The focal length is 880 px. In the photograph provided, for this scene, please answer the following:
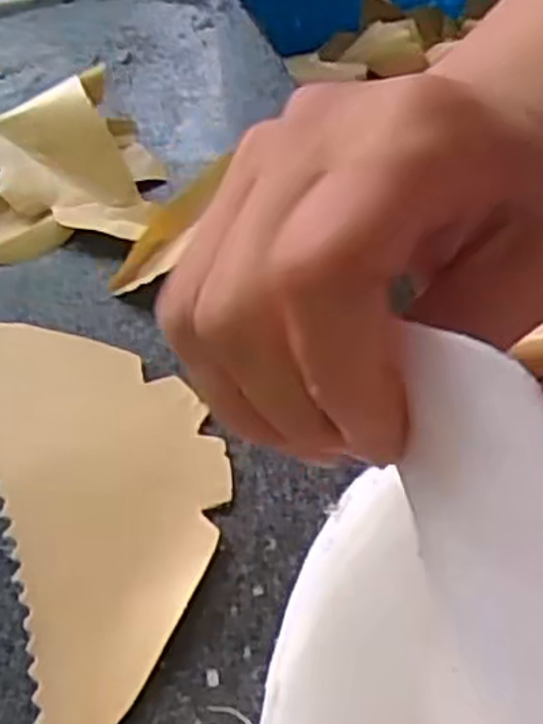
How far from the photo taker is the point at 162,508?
0.902 feet

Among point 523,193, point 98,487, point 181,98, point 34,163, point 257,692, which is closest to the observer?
point 523,193

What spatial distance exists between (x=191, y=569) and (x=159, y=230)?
13.4 cm

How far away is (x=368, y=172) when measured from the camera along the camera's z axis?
158mm

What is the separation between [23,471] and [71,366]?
0.140 feet

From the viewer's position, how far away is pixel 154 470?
11.09 inches

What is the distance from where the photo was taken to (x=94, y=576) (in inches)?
10.29

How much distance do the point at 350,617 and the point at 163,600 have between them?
0.187ft

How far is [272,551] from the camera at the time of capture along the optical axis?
0.892ft

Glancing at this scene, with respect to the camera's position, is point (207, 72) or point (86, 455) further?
point (207, 72)

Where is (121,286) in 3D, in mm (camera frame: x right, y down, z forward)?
(-55, -28, 320)

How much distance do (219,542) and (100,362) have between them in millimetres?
78

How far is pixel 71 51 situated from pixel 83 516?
0.754ft

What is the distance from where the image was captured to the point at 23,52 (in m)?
0.392

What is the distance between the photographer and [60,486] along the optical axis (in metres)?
0.275

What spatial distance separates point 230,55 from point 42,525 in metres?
0.237

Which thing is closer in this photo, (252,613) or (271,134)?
(271,134)

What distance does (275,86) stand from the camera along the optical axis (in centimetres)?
39.0

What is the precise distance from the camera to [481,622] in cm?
16.1

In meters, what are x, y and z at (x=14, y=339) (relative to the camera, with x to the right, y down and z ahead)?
(-0.091, -0.008, 0.307)

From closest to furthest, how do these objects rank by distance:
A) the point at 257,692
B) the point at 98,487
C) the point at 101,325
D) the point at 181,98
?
the point at 257,692, the point at 98,487, the point at 101,325, the point at 181,98

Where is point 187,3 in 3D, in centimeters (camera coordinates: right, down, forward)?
(-4.0, -17.1, 42.0)

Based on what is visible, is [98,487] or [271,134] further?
[98,487]
